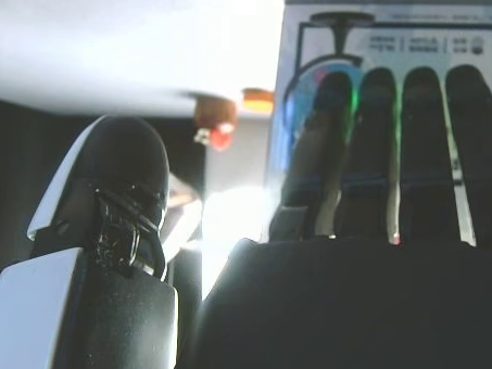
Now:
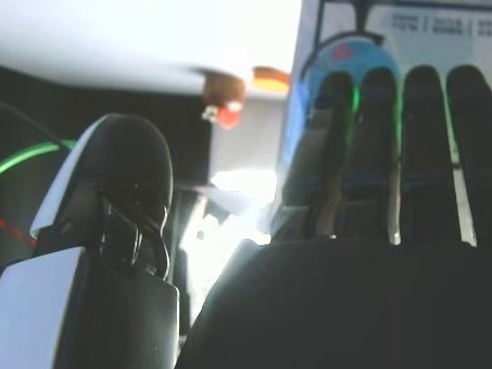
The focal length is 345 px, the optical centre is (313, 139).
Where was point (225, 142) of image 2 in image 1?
[218, 164]
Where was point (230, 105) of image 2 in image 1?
[222, 127]
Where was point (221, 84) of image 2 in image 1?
[211, 106]
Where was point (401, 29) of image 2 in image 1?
[378, 50]
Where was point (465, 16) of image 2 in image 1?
[440, 35]
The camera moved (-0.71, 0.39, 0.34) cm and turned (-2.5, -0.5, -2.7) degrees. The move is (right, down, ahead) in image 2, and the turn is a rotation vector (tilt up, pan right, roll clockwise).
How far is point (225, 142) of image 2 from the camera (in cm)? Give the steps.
Match in image 1: (218, 164)
Lens distortion: small
With the camera's turn undone = (218, 164) rotated by (2.5, 0.5, 2.7) degrees = (221, 144)
Disparity in x = 221 - 225 = -4 px, too small to triangulate
Estimated depth ≈ 68.5 cm
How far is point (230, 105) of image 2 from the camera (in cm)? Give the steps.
Match in image 1: (222, 127)
Lens distortion: small
With the camera's turn undone = (222, 127) rotated by (2.5, 0.5, 2.7) degrees = (226, 108)
Disparity in x = 226 - 230 = -4 px, too small to triangulate
Estimated depth ≈ 49.7 cm
